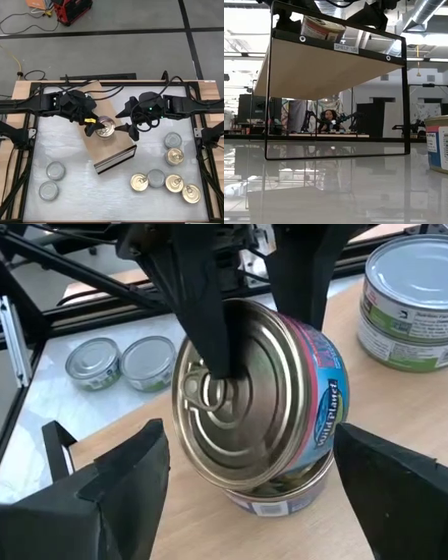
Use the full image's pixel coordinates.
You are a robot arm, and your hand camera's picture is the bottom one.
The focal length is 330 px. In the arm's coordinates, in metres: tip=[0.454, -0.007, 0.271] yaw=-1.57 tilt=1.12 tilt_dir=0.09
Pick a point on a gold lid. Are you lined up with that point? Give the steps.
Gold lid: pixel (245, 418)
Going straight down, the gripper lands at: (283, 543)
Offset right in the image ≈ -0.007 m
Offset up in the image ≈ 0.027 m
Image right, in the arm's axes = (cos(yaw), sin(yaw)) = (cos(-1.57), sin(-1.57)) = (0.001, -1.000)
Image up, in the arm's axes = (-sin(yaw), cos(yaw)) = (1.000, 0.001)
Move = offset right × image right + offset up × image up = -0.007 × (0.001, -1.000) + 0.027 × (1.000, 0.001) = (0.027, 0.007) m
Target = tip + move = (0.454, -0.007) + (0.027, 0.007) = (0.481, 0.000) m
Distance to move = √(0.027² + 0.007²) = 0.028 m
Lined up (within 0.02 m)? 0.028 ≥ 0.02, so no
